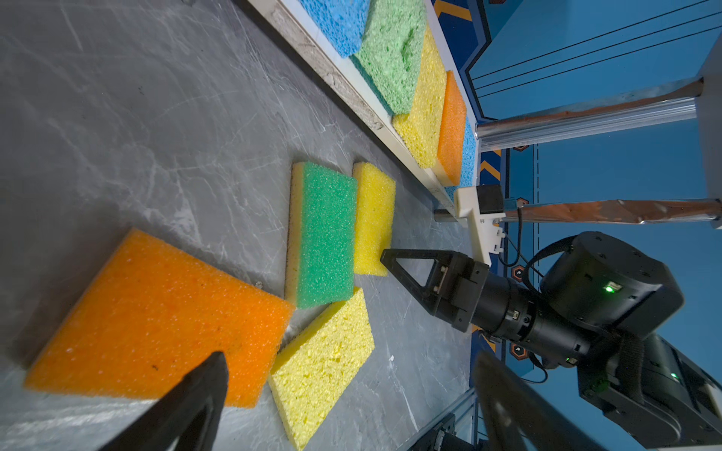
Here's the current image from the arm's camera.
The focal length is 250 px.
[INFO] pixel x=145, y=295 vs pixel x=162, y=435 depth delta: 0.065 m.
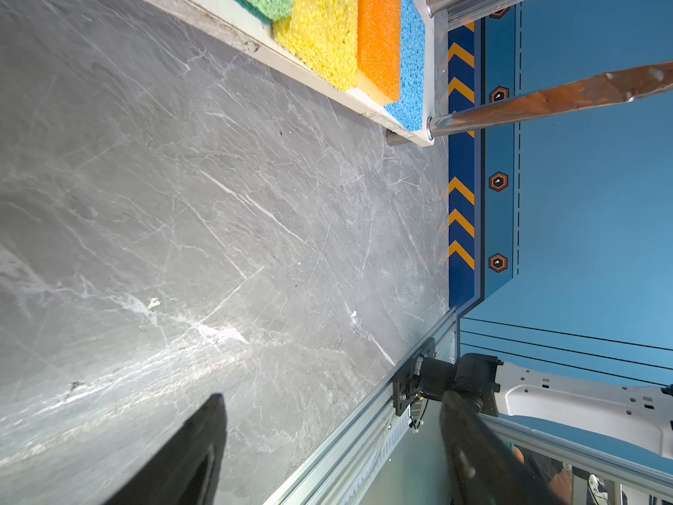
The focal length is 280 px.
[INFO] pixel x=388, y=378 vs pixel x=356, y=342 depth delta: 0.086 m.
